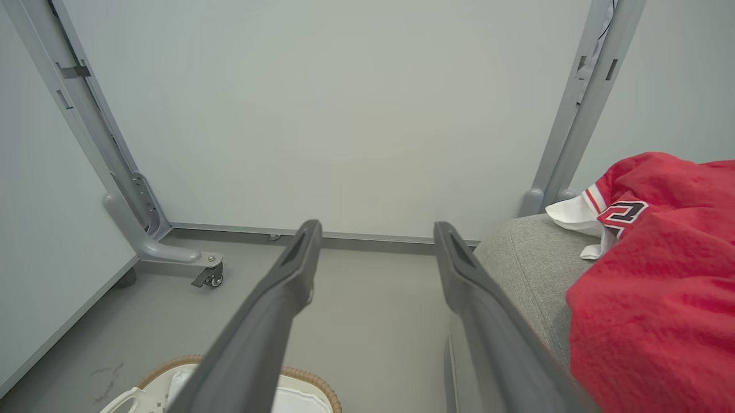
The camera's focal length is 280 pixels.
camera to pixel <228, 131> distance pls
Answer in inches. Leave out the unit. 24.6
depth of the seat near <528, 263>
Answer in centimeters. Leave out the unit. 30.8
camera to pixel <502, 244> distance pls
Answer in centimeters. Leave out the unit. 35.8
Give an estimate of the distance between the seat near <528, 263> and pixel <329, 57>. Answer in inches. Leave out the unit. 18.6
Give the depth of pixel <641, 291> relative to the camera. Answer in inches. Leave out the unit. 6.4
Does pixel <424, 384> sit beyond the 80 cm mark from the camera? nope
